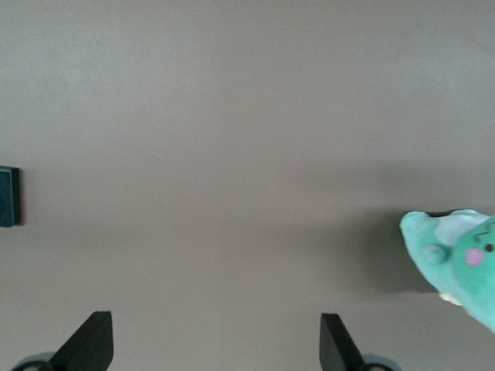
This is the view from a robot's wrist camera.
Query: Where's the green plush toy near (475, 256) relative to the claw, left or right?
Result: right
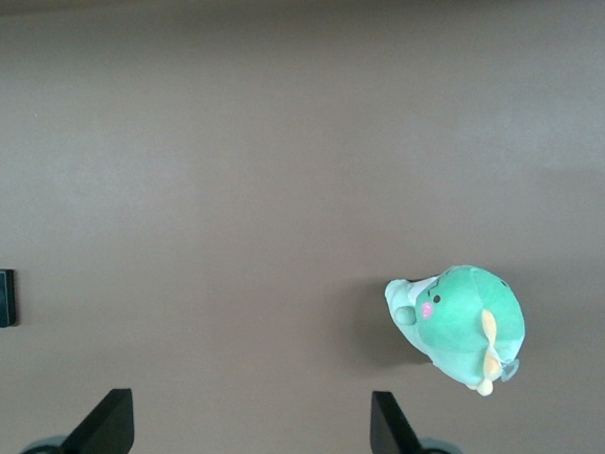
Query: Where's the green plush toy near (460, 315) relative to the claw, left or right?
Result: right
